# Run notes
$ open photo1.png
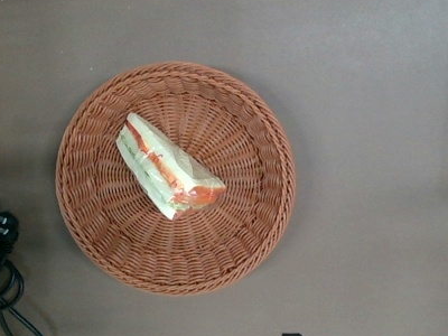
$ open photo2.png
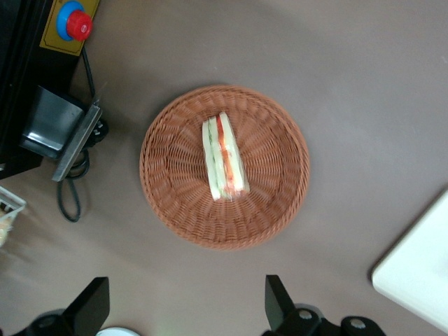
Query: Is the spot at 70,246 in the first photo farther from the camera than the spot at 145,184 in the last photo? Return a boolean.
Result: true
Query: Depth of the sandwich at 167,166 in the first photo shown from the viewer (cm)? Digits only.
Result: 47.5
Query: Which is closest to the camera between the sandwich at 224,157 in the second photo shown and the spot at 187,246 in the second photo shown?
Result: sandwich at 224,157 in the second photo shown
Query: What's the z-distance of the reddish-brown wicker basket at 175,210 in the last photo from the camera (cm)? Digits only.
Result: 51.7
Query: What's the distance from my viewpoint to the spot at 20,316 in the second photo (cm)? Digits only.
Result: 64.4
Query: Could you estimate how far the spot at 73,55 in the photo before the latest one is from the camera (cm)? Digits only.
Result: 54.9
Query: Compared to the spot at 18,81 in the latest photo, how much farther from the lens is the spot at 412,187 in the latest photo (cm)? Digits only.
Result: 12.9
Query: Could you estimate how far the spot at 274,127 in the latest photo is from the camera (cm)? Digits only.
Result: 47.7
